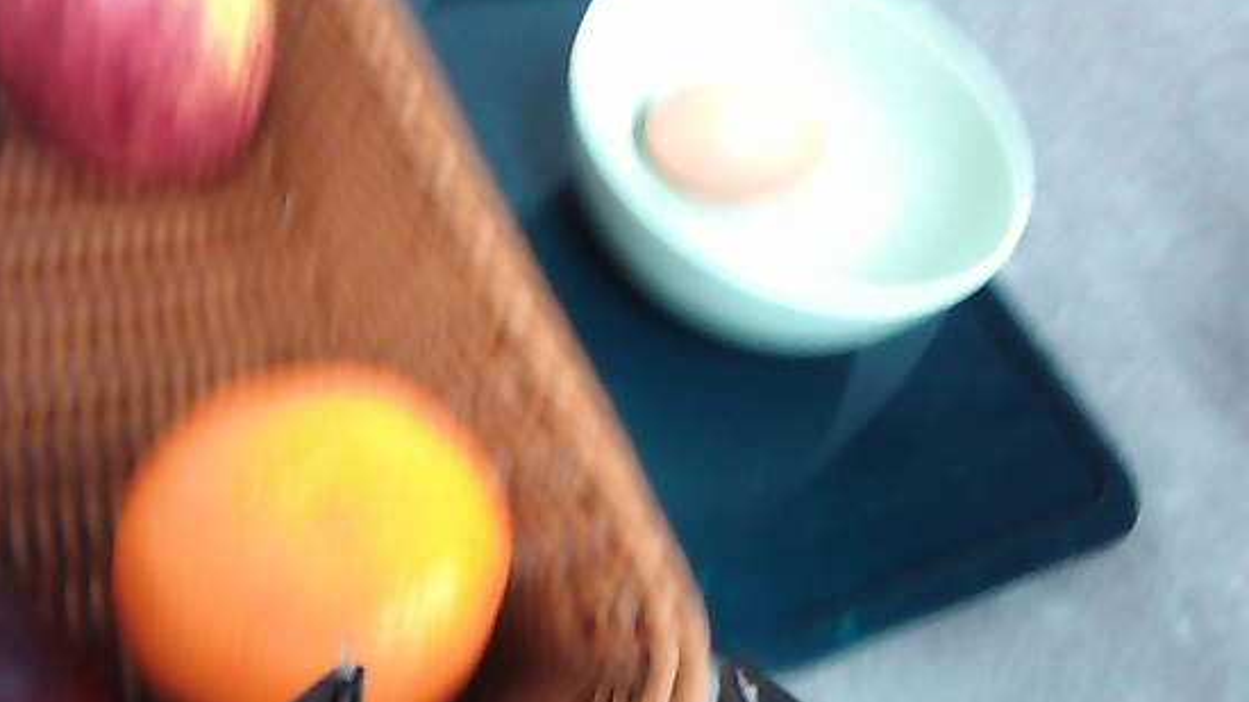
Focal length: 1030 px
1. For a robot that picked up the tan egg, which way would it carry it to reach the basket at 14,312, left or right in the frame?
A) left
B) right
A) left
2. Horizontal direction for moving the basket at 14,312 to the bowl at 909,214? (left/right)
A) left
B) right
B) right
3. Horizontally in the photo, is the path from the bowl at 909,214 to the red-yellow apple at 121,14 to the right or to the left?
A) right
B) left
B) left
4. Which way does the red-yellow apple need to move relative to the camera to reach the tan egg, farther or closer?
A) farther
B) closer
A) farther
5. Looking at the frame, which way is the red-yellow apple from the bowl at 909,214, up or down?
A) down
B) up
B) up
